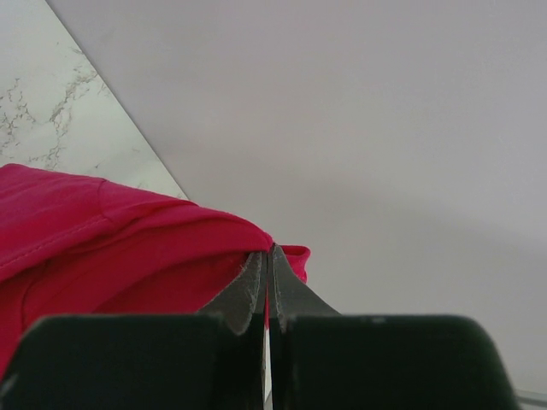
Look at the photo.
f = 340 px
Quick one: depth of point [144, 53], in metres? 0.419 m
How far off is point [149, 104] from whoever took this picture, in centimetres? 47.1 cm
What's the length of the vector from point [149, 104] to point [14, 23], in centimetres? 17.3 cm
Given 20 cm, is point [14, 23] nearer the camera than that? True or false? False
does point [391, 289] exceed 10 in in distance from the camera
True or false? True
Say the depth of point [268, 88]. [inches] 14.8 in
